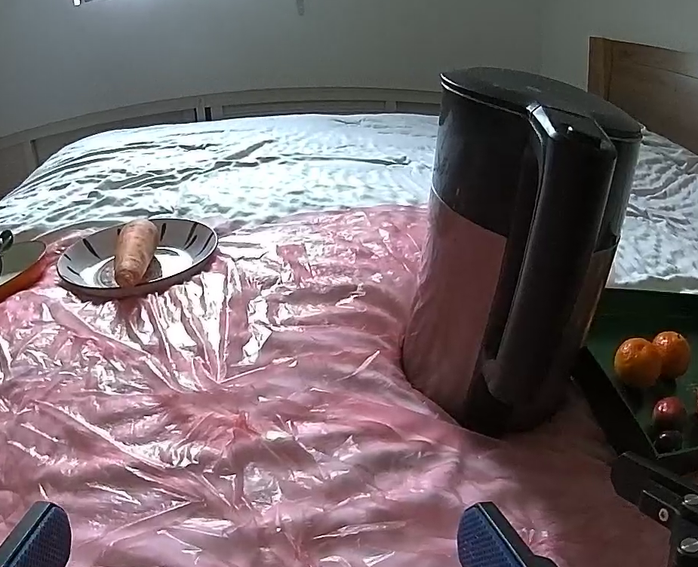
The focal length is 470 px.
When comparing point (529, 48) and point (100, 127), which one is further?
point (529, 48)

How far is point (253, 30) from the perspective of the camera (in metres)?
1.739

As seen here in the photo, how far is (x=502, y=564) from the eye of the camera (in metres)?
0.085

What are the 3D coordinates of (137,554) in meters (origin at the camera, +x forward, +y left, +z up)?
(0.188, 0.105, -0.136)

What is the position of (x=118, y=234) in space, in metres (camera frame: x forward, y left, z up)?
(0.514, 0.274, 0.068)

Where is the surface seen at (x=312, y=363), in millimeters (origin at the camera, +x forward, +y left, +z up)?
(342, 27, -59)

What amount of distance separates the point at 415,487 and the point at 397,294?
0.226 meters

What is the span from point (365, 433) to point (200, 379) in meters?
0.126

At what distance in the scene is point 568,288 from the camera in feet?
0.640

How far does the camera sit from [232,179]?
0.777 metres

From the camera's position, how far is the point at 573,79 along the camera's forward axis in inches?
71.04

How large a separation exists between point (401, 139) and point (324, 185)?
1.657ft

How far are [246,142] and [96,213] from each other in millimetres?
522

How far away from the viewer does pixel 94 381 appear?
30.7cm

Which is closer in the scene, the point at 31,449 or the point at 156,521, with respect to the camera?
the point at 156,521

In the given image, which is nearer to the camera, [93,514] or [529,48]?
[93,514]

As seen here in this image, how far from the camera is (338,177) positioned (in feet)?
2.582

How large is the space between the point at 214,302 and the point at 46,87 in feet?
6.211

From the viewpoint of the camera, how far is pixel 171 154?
1004 millimetres

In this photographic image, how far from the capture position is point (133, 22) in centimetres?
159.6

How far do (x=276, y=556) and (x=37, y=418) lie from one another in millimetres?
208

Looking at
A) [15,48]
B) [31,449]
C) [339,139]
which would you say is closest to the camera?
[31,449]

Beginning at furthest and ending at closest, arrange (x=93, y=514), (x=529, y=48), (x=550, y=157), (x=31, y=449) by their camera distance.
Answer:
(x=529, y=48), (x=31, y=449), (x=93, y=514), (x=550, y=157)
